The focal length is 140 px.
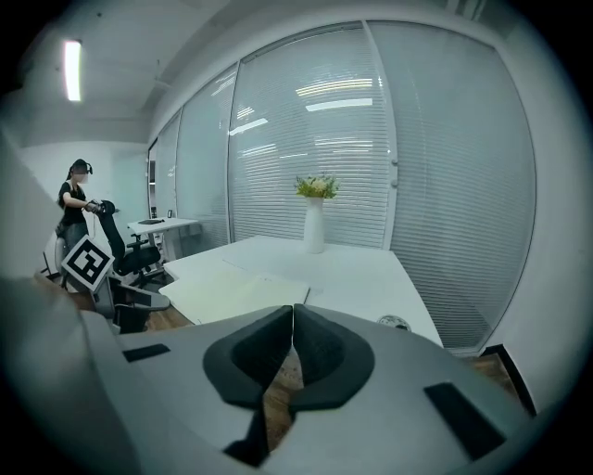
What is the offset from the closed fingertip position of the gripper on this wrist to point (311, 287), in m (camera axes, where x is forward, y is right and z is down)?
(0.229, 0.045, 0.077)

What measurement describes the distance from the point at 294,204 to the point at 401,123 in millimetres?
701

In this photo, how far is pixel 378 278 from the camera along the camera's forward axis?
0.362 meters

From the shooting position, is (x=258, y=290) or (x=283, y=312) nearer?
(x=283, y=312)

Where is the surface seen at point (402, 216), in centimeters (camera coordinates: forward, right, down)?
(56.3, 49.8, -8.7)

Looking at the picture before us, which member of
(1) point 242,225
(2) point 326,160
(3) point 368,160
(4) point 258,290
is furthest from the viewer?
(1) point 242,225

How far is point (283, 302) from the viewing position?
0.869 ft

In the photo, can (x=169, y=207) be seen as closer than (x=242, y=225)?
No

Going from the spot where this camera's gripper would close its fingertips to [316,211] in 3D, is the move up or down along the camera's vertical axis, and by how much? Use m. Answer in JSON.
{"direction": "up", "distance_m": 0.146}

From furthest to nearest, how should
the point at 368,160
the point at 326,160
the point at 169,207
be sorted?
1. the point at 169,207
2. the point at 326,160
3. the point at 368,160

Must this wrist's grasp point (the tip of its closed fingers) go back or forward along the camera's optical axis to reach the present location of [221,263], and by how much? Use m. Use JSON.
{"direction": "forward", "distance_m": 0.352}

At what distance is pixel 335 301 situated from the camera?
27.8 centimetres

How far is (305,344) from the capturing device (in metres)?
0.086

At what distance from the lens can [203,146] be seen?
1.026 metres

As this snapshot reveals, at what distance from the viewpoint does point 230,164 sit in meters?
0.925

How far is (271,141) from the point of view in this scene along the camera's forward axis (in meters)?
0.756

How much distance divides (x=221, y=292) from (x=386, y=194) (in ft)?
2.413

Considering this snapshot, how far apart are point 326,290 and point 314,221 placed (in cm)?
30.6

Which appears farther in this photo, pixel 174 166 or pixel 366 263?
pixel 174 166

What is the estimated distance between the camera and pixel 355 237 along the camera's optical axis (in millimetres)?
672

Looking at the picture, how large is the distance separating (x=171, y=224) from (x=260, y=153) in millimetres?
1074

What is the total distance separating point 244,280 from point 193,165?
4.746 feet

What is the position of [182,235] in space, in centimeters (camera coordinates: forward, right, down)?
(139.0, -134.5, 0.1)

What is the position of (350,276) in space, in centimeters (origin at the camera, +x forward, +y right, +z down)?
(38.9, 15.9, 12.1)

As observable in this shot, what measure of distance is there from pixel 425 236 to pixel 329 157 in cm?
61.2

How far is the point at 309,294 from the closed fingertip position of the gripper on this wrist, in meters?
0.220

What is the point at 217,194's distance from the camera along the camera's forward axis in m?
1.034
